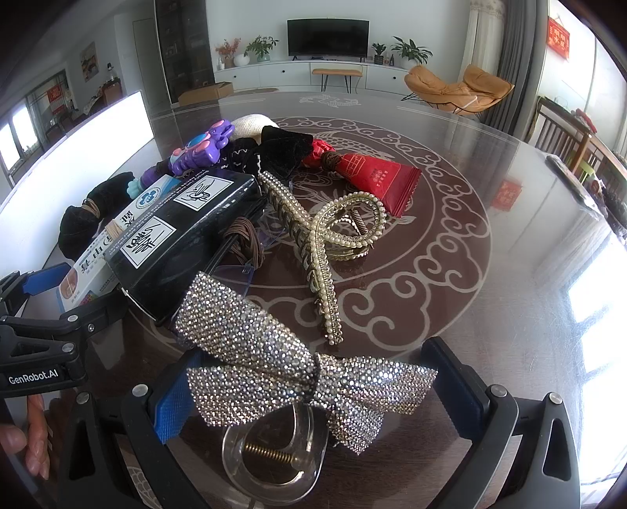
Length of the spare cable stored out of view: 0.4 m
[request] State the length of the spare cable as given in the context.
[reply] 0.4 m
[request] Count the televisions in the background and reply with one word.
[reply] One
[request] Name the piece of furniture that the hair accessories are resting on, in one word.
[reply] Table
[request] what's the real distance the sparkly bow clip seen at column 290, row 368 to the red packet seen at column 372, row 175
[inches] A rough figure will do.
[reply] 6
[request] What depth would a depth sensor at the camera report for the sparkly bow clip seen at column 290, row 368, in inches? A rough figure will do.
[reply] 2
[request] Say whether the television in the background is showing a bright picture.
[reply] No, its screen is dark.
